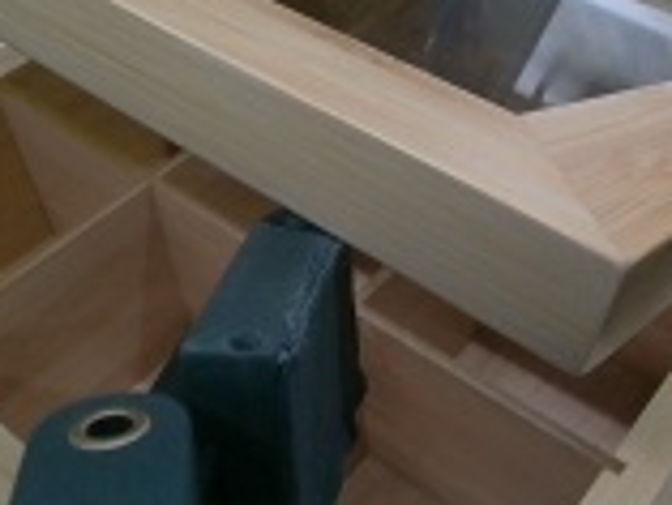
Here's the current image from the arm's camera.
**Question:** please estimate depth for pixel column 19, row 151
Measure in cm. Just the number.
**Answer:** 30.2

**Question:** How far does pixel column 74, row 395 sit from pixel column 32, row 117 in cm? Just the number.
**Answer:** 8.0

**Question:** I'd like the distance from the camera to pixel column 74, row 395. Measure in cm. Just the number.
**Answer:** 26.9

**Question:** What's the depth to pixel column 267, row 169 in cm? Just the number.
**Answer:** 11.0

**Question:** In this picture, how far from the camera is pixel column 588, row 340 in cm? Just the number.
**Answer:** 8.8

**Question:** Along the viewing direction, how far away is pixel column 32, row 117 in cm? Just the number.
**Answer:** 28.0

